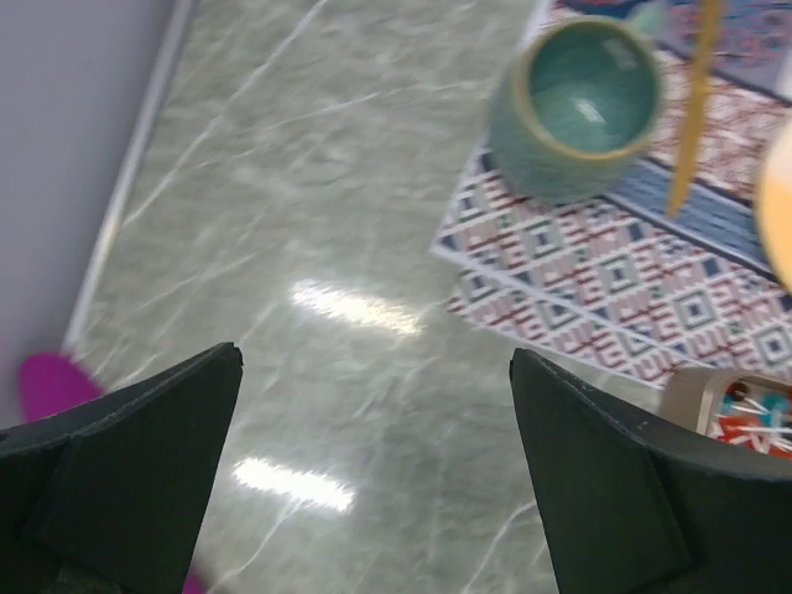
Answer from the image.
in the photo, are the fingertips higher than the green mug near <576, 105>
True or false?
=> false
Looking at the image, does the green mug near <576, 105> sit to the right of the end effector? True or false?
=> true
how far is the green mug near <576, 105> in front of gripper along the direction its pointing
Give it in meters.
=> 0.260
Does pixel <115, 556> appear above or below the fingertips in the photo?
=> below
